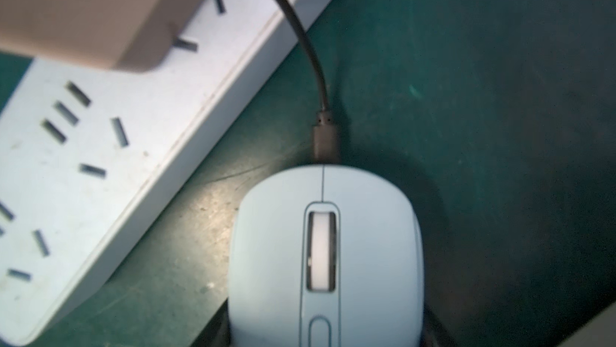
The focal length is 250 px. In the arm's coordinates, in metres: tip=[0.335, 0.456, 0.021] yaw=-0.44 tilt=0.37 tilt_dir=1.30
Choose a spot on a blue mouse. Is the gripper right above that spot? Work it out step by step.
Blue mouse: at (324, 283)
Going straight down, the gripper lands at: (318, 309)
Error right in the picture: about 0.002 m
Error up in the picture: about 0.023 m
Picture right, in the arm's axes = (cos(yaw), sin(yaw)) = (cos(-0.44), sin(-0.44)) = (0.905, -0.426)
Picture up, in the arm's axes = (-sin(yaw), cos(yaw)) = (0.426, 0.905)
Move = error right * picture right + error up * picture up = 0.002 * (0.905, -0.426) + 0.023 * (0.426, 0.905) = (0.012, 0.020) m
Goal = tip + move = (0.335, 0.456) + (0.012, 0.020) = (0.347, 0.476) m
Length of the move = sqrt(0.012^2 + 0.020^2) = 0.023 m
Lined up (within 0.02 m)? 0.023 >= 0.02, so no
